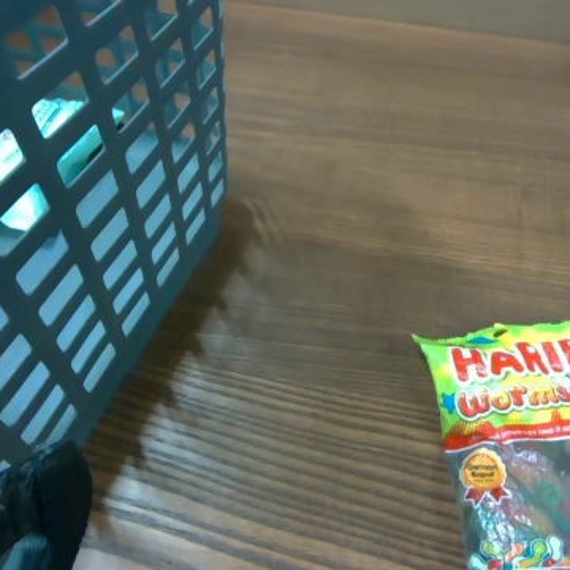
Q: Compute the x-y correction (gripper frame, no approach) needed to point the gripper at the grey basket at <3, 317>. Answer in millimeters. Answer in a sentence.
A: Aligning the claw with the grey basket at <3, 317> in the gripper frame takes 129 mm to the left and 21 mm down.
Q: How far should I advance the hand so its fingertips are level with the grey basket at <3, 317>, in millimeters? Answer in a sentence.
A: Depth-wise, along the approach, the grey basket at <3, 317> lies in front of the fingers by 93 mm.
